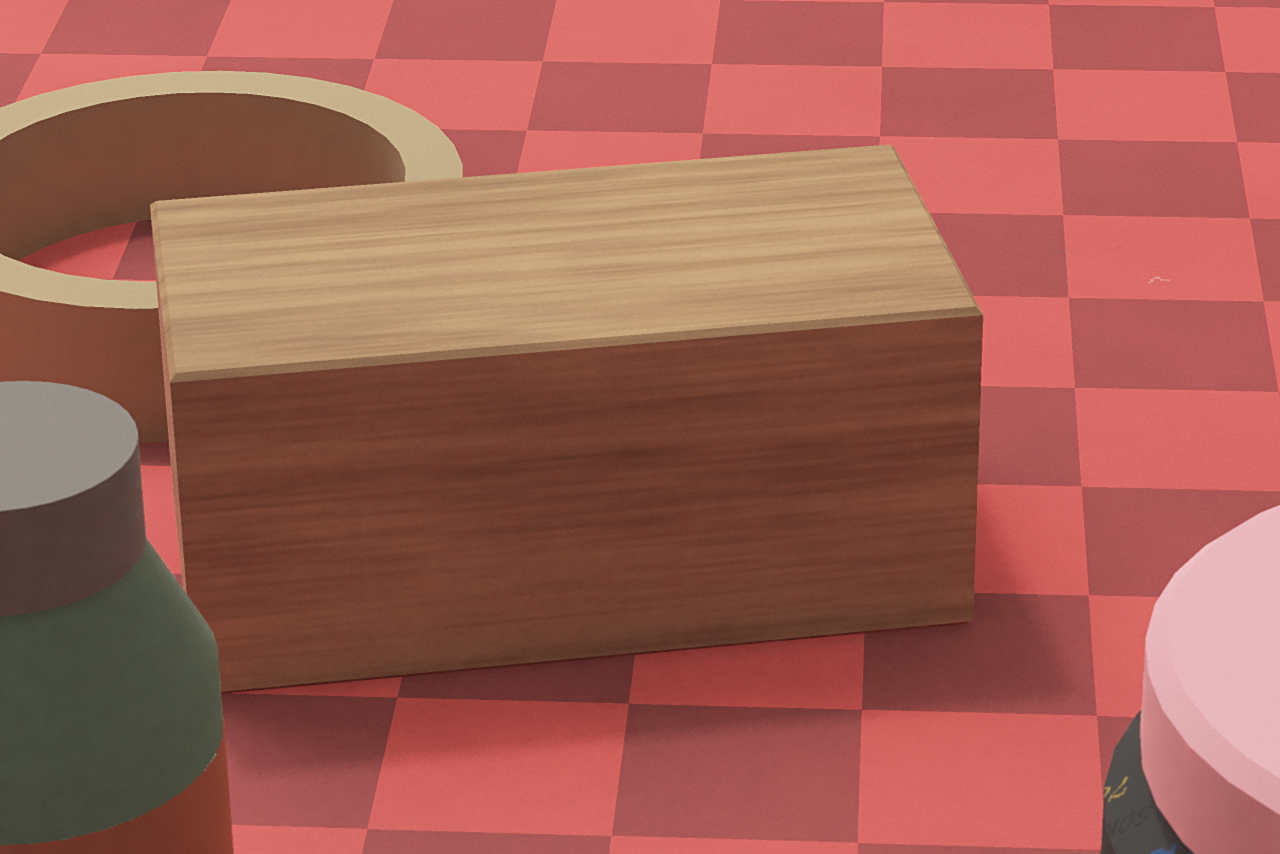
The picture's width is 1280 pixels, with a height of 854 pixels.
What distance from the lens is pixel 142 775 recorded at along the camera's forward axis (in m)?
0.426

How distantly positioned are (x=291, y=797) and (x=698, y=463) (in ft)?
0.244

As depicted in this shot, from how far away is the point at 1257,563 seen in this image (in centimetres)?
39.2

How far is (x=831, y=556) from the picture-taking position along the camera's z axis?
558 mm

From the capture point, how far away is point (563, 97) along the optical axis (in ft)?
2.432

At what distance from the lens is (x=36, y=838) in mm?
423

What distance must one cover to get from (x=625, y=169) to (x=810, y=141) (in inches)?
5.53

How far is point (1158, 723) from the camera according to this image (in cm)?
37.4

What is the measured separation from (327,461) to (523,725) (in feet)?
0.154

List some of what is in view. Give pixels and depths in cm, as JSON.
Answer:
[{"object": "block", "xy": [567, 414], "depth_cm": 54.1}]

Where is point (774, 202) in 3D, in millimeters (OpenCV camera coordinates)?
(20, -33, 575)

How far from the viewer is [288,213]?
574mm

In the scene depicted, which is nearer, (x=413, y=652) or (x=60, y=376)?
(x=413, y=652)

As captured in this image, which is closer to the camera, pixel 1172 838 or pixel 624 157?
pixel 1172 838

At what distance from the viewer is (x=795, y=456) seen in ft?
1.803

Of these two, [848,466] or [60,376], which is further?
[60,376]

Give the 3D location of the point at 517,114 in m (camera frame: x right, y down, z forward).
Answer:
(-0.023, -0.059, 0.734)

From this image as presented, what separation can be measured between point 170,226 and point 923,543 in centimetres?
12.0
